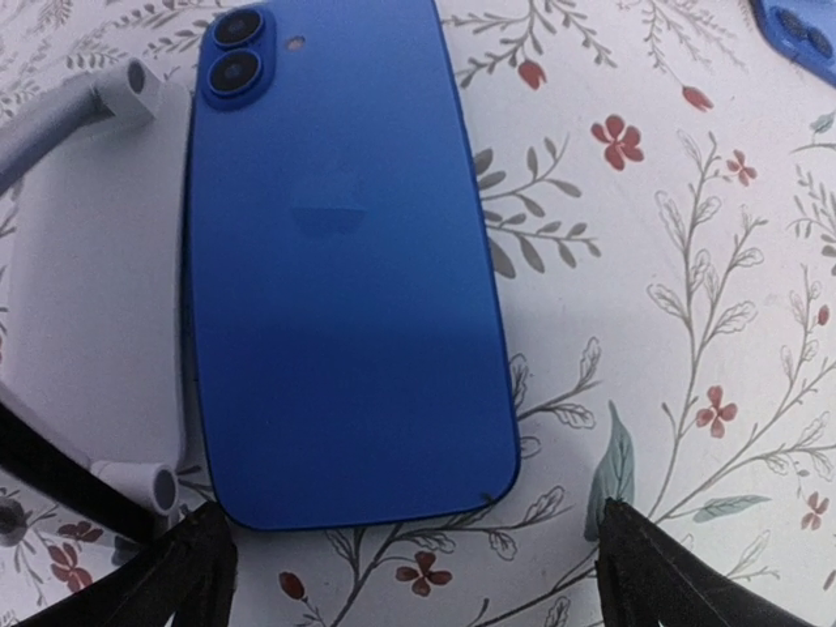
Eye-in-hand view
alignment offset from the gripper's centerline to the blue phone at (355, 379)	left 13 mm, then up 33 mm
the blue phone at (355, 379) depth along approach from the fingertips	16 mm
